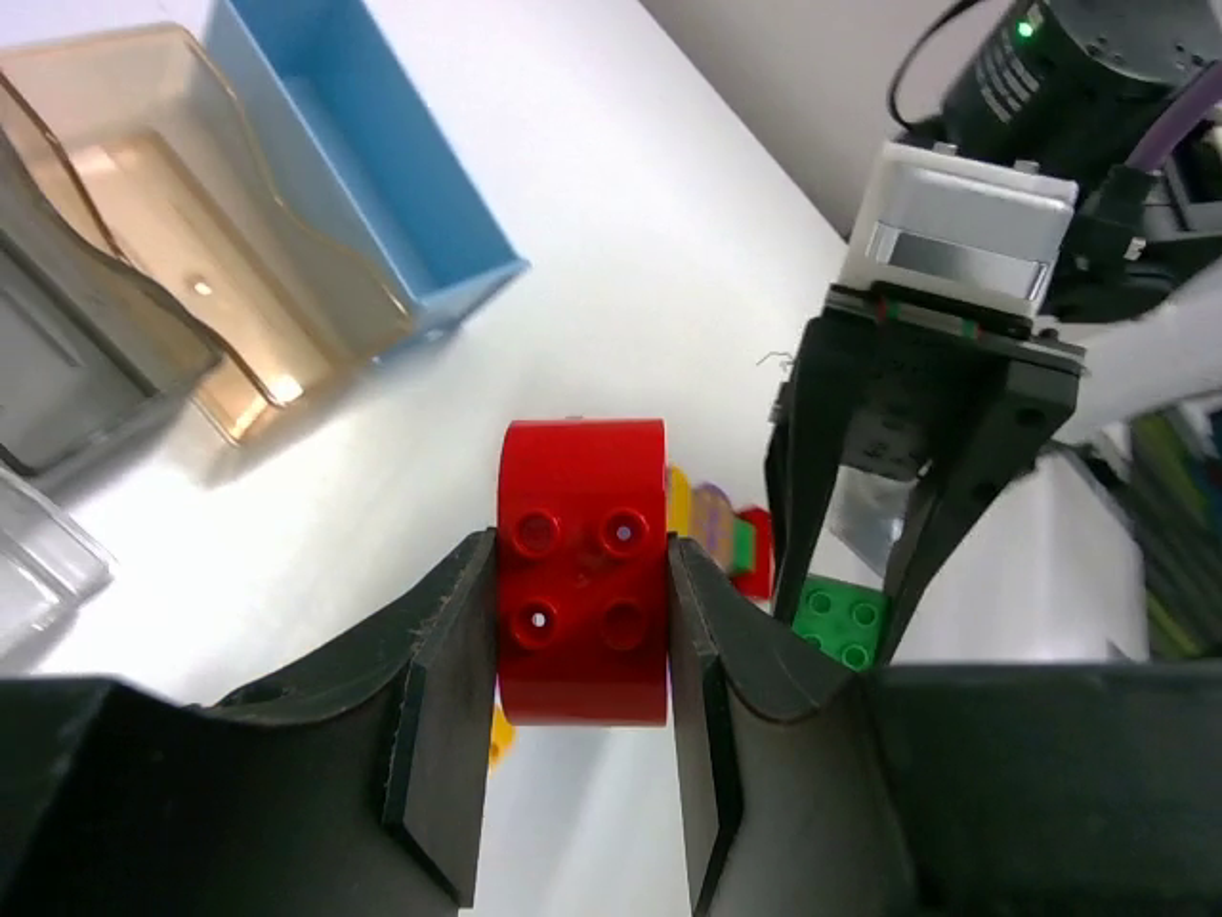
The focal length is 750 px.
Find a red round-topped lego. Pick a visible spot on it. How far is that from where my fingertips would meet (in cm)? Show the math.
Where the fingertips would meet: pixel (584, 552), depth ≈ 14.9 cm
Red round-topped lego: pixel (583, 482), depth ≈ 13.8 cm
Forward = object depth − fingertip depth = 13.8 − 14.9 = -1.1 cm
Right of the fingertips ≈ 0.0 cm
Down from the fingertips ≈ -1.4 cm
Distance = √(forward² + right² + down²) = √((-1.1)² + 0.0² + (-1.4)²) = 1.8 cm
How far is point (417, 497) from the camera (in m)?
0.390
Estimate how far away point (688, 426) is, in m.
0.539
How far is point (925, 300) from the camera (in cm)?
22.7
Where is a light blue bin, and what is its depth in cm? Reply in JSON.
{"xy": [363, 161], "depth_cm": 42.6}
